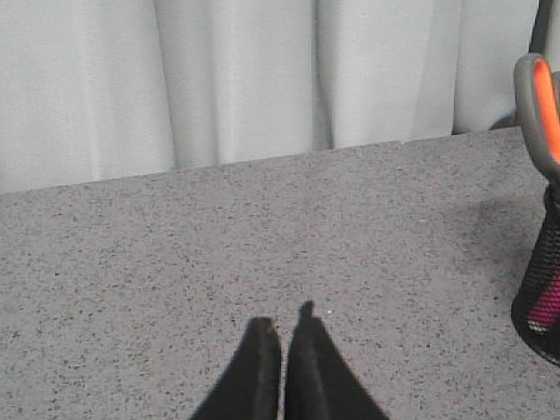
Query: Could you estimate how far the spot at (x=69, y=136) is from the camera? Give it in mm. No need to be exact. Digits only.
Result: 503
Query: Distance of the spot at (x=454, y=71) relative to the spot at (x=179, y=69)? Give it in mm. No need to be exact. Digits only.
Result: 258
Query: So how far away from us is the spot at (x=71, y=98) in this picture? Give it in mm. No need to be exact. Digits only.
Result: 480
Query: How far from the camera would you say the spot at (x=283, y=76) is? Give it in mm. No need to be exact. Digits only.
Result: 530
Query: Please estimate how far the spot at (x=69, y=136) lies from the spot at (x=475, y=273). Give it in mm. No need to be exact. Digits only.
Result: 335
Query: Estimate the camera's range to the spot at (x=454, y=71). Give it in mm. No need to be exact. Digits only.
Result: 579
